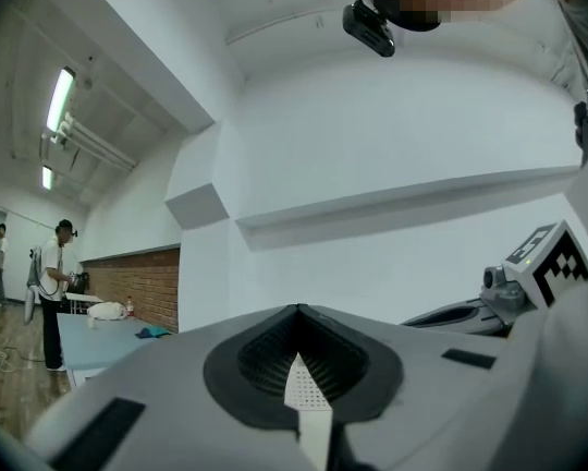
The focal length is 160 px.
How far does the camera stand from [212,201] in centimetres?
76.0

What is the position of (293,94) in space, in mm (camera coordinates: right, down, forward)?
(-4, -1036, 970)

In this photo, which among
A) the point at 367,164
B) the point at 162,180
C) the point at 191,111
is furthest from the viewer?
the point at 162,180

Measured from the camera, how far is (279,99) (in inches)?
39.15

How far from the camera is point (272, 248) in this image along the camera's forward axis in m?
0.894

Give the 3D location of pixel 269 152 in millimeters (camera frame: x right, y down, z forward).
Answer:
(-142, -480, 872)

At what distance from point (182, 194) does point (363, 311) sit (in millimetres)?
1068

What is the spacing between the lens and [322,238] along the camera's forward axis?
824 millimetres

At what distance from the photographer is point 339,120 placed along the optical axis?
2.584 feet

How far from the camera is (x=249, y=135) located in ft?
3.172

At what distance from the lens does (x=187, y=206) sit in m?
0.800

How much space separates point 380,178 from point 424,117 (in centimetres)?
53.3

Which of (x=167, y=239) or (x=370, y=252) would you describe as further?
(x=167, y=239)

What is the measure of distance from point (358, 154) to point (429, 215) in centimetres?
47.1

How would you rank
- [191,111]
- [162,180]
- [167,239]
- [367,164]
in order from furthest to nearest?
[162,180] → [167,239] → [191,111] → [367,164]

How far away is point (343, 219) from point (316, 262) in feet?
0.839

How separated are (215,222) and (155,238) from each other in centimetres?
74.5

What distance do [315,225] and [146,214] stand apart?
5.096ft

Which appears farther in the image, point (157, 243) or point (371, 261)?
point (157, 243)

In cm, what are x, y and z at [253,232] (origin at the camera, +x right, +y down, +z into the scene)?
(-24.1, -1.5, 95.4)

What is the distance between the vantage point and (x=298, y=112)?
2.935 feet

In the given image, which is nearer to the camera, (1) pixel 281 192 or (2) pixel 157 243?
(1) pixel 281 192

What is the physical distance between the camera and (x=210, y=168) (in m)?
0.735
